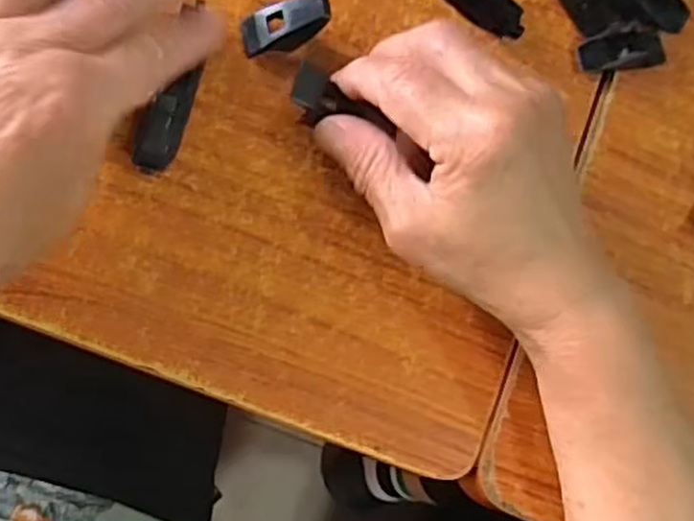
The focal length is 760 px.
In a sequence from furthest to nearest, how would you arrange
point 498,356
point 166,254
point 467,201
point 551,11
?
point 551,11, point 498,356, point 166,254, point 467,201

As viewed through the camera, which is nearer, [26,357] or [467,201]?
[467,201]

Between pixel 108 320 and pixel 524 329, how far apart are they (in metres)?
0.173

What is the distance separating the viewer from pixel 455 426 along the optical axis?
1.144 feet

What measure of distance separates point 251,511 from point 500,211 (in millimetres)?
714

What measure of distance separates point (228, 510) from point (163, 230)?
662 mm

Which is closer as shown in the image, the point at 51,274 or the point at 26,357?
the point at 51,274

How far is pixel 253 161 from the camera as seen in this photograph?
346 mm

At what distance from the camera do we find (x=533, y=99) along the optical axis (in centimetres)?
30.0

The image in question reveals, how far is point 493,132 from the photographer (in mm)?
285

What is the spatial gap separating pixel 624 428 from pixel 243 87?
0.217m

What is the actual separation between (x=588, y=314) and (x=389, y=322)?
0.084 metres

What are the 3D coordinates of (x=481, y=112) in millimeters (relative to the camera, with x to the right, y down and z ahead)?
(47, -52, 288)

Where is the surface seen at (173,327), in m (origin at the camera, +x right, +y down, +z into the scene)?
(-0.076, 0.029, 0.323)

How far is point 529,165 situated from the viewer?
0.297m

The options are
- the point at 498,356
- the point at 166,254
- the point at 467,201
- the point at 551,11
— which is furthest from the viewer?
the point at 551,11

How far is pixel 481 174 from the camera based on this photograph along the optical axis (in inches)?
11.41

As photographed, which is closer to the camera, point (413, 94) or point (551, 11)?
point (413, 94)

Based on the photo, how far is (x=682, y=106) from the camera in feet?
1.345

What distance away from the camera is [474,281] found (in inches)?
12.32

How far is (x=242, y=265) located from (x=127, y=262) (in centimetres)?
5.1

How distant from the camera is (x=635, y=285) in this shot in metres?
0.384

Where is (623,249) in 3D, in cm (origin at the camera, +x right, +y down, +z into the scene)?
(13.0, -0.4, 38.6)
